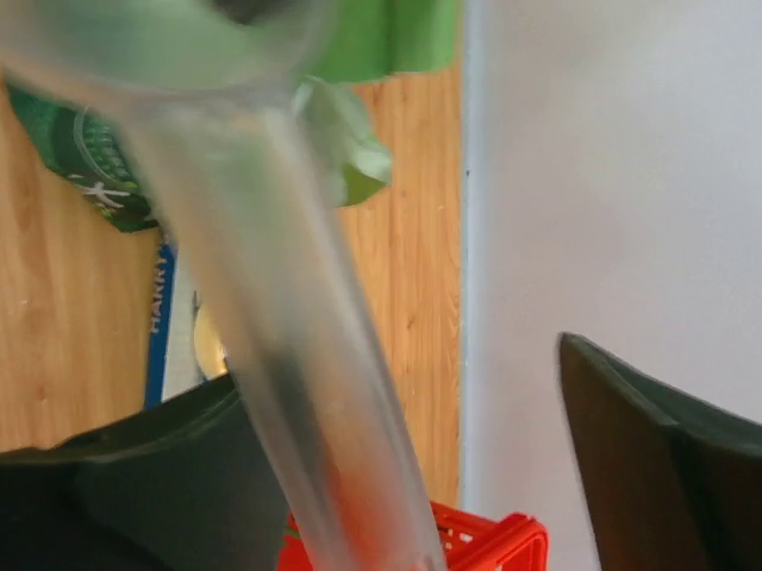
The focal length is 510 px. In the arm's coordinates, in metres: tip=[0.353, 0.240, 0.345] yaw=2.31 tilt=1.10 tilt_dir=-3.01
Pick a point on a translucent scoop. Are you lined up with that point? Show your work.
Translucent scoop: at (185, 66)
Where the gripper would land if lowered straight down: (100, 292)
Offset right in the picture: about -0.072 m, ignoring height (the point only appears right of the landing spot because of the viewpoint)
Offset up in the picture: about 0.056 m
Picture right, in the arm's axes = (cos(yaw), sin(yaw)) = (cos(2.31), sin(2.31)) = (-0.674, 0.739)
Picture up, in the arm's axes = (-sin(yaw), cos(yaw)) = (-0.739, -0.674)
Move = offset right * picture right + offset up * picture up = -0.072 * (-0.674, 0.739) + 0.056 * (-0.739, -0.674) = (0.007, -0.091) m
New position = tip + move = (0.353, 0.240) + (0.007, -0.091) = (0.360, 0.149) m
Length of the move = sqrt(0.007^2 + (-0.091)^2) = 0.091 m
Lined up (within 0.02 m)? 0.091 >= 0.02, so no
